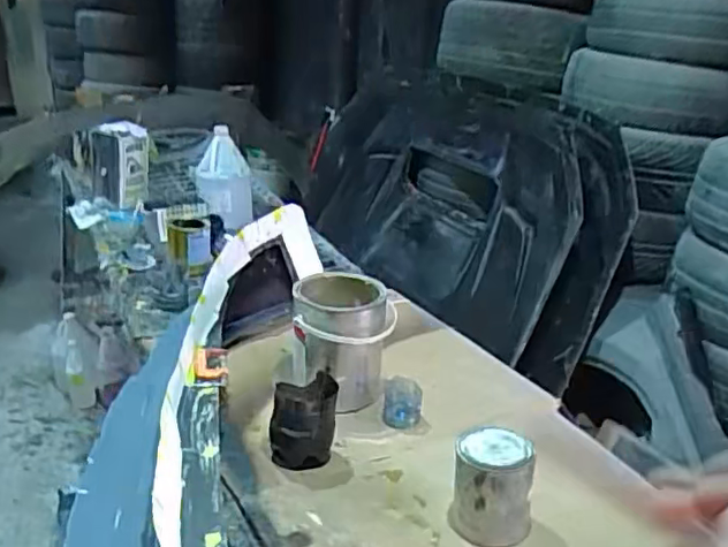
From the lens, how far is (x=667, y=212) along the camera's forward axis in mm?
2284

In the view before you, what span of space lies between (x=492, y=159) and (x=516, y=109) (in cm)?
21.5

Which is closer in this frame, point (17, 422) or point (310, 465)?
point (310, 465)

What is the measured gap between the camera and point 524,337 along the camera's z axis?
210.5 cm

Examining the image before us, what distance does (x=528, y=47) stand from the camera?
8.674 feet

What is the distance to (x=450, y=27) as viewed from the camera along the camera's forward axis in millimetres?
2804

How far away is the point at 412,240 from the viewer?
2782mm

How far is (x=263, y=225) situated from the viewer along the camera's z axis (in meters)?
1.389

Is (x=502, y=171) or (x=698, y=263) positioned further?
(x=502, y=171)

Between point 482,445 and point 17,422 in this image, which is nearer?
point 482,445

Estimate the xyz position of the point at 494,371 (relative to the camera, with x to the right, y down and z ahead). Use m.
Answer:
(0.254, 0.194, 1.340)

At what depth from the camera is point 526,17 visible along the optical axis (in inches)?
100.34

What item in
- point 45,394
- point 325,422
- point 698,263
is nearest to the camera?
point 325,422

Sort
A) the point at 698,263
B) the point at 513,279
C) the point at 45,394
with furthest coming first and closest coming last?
1. the point at 45,394
2. the point at 513,279
3. the point at 698,263

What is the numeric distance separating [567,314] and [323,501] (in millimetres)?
1393

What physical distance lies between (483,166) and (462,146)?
0.371 ft

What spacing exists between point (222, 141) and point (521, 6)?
1.289 m

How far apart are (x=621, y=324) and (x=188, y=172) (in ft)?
4.994

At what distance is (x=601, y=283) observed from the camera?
2038 millimetres

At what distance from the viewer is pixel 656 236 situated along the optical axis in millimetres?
2295

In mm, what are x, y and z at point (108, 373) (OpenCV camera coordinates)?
(-916, 363, 2416)

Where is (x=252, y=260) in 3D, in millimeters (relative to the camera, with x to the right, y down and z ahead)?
(-225, -22, 1391)

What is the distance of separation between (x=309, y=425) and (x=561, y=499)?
407mm
